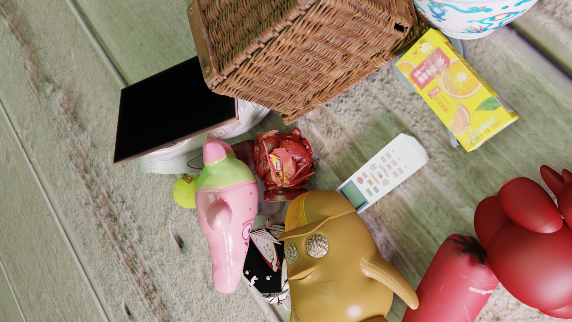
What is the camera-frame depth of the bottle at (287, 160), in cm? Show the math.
Opposite edges: (276, 129), (276, 201)
Real size parallel to the image plane ~ 11.0 cm
Size in the image = 201 - 129 = 72 px
Focal length ~ 410 px
Distance = focal length * real size / size in the image = 410 * 11.0 / 72 = 62.6 cm
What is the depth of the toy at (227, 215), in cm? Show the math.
Opposite edges: (229, 145), (220, 292)
Real size parallel to the image plane ~ 22.4 cm
Size in the image = sqrt((229 - 220)**2 + (292 - 145)**2) = 147 px
Distance = focal length * real size / size in the image = 410 * 22.4 / 147 = 62.5 cm
